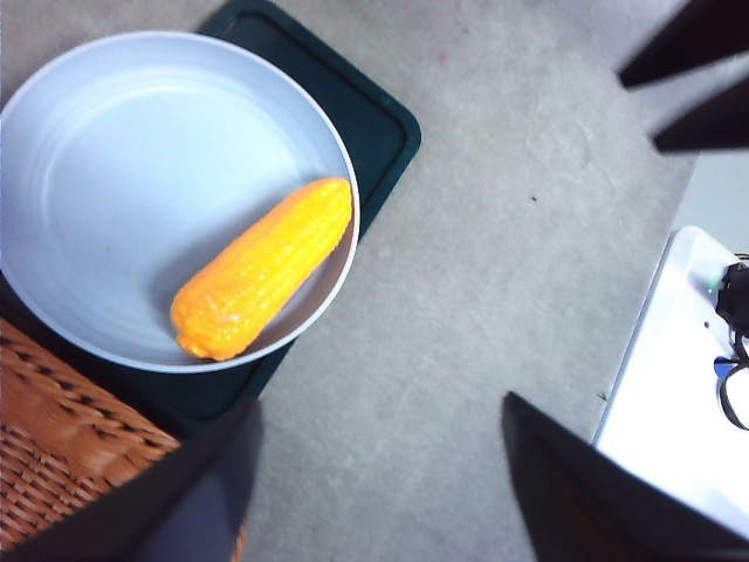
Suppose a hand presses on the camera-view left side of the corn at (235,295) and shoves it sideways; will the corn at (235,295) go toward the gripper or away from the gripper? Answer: Toward the gripper.
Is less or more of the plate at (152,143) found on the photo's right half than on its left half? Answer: Less.
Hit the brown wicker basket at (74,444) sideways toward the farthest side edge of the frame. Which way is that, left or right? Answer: Right.
